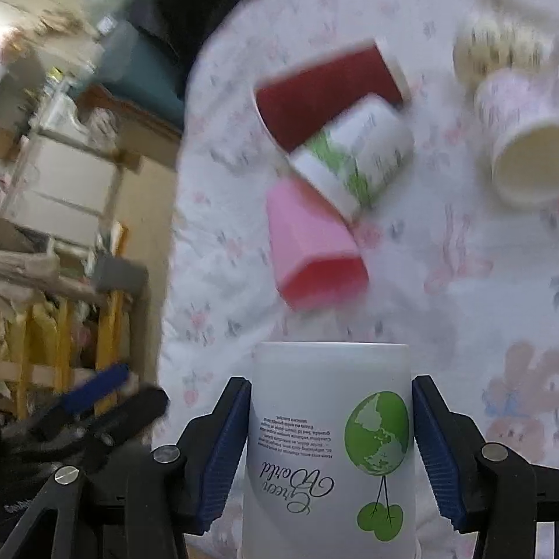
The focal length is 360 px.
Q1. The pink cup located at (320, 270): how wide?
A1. 5.7 centimetres

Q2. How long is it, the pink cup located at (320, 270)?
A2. 10.9 centimetres

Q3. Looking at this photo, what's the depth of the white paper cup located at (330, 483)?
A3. 8.8 centimetres

